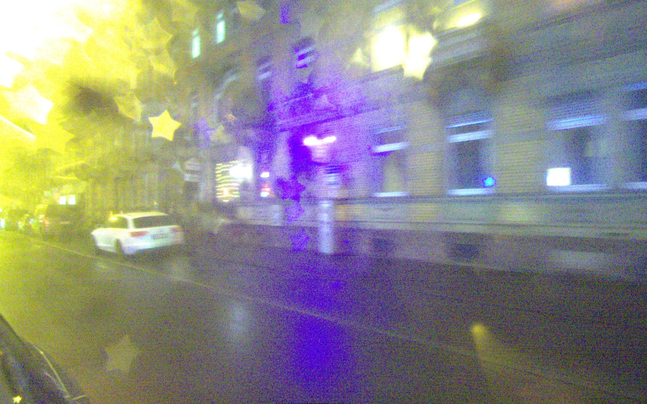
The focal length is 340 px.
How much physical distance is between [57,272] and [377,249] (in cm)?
860

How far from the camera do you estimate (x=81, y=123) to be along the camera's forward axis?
30.7 metres

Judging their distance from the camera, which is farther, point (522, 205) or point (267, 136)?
point (267, 136)

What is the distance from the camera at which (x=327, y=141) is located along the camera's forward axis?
10.6 metres

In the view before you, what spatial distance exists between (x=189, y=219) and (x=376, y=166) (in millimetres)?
11377

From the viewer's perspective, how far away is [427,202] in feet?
29.1

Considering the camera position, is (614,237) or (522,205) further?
(522,205)

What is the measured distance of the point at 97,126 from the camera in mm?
27545

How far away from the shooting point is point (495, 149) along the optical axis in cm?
787

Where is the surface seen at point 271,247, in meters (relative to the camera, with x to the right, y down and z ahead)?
(-1.76, 1.70, 12.67)

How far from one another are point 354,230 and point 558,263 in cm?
514

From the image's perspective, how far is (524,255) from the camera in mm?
7251

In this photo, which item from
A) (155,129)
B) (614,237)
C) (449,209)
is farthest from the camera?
(155,129)

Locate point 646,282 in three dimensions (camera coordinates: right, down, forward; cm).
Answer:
(586, 142, 600)

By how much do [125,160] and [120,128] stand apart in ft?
9.92

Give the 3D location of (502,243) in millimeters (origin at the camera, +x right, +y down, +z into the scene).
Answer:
(4118, 929, 7528)

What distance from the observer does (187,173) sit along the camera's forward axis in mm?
15821

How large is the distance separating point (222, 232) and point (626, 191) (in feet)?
43.7

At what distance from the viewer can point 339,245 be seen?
10.5 meters

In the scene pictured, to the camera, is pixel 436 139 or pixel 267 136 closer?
pixel 436 139

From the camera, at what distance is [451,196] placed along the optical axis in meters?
8.44

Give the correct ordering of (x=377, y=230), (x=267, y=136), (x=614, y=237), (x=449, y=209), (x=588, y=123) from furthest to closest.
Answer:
1. (x=267, y=136)
2. (x=377, y=230)
3. (x=449, y=209)
4. (x=588, y=123)
5. (x=614, y=237)

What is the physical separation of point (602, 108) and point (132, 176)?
23.9 metres
